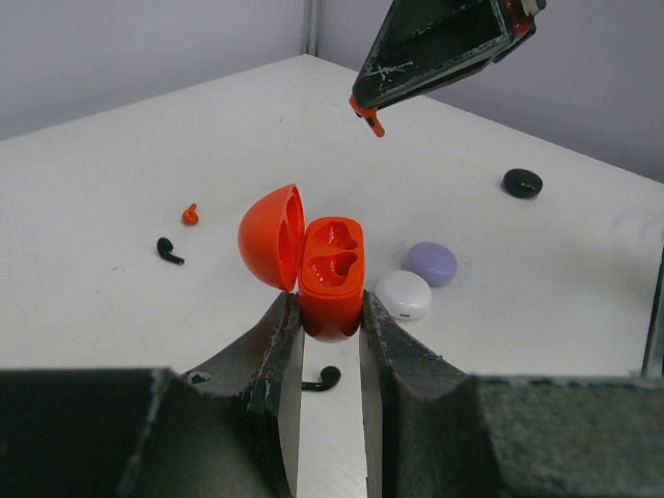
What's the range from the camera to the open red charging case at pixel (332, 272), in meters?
0.129 meters.
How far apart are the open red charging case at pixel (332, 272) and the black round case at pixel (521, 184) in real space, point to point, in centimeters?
46.4 centimeters.
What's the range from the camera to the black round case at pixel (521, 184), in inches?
20.3 inches.
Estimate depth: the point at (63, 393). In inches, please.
1.3 inches.
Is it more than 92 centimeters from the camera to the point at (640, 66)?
Nope.
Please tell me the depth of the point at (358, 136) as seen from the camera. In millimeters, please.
600 millimeters.
